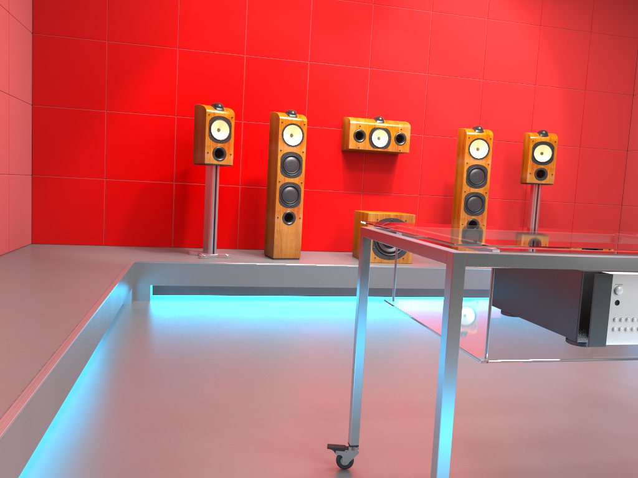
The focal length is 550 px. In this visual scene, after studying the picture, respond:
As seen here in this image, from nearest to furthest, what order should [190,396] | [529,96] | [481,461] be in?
[481,461] < [190,396] < [529,96]

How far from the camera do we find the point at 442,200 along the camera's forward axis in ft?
15.5

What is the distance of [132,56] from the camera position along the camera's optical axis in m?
4.07

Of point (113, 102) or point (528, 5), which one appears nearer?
point (113, 102)

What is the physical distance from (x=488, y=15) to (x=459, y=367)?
335 centimetres

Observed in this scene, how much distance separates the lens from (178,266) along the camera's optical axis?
138 inches

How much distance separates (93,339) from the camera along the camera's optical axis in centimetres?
210

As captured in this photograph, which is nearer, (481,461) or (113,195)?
(481,461)

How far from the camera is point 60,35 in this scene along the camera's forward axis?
3946 mm

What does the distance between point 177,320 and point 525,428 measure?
1910mm

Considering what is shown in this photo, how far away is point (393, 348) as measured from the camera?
108 inches

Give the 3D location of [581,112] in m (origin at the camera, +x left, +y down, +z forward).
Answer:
(-2.33, -1.12, 4.91)

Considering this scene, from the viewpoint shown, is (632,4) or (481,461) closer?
(481,461)

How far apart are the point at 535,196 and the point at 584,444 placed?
9.45 feet

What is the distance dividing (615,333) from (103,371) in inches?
72.7

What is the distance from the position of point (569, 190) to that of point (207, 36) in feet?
11.1

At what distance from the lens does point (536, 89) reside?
4793 millimetres

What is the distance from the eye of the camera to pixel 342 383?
220 centimetres

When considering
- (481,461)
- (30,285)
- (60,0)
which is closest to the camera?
(481,461)

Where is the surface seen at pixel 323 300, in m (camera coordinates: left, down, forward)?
(-0.03, 0.42, 3.81)

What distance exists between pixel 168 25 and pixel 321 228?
1926 mm

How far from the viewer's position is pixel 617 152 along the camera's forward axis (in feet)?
16.5

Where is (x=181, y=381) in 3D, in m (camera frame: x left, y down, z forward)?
(0.53, 0.55, 2.14)
